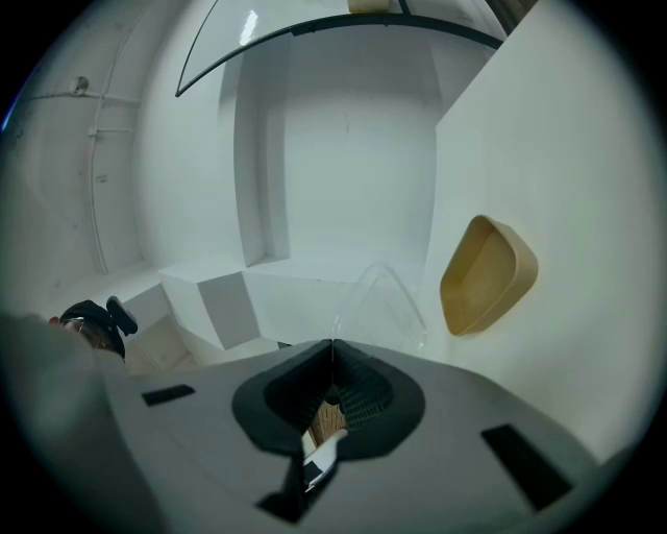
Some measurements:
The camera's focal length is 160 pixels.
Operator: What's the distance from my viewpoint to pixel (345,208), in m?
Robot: 0.627
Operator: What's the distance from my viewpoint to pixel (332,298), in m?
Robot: 0.574
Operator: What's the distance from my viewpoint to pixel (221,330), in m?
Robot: 0.636
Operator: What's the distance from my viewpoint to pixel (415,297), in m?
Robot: 0.493
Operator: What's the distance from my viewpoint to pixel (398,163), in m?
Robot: 0.518
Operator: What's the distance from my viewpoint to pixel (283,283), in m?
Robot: 0.602
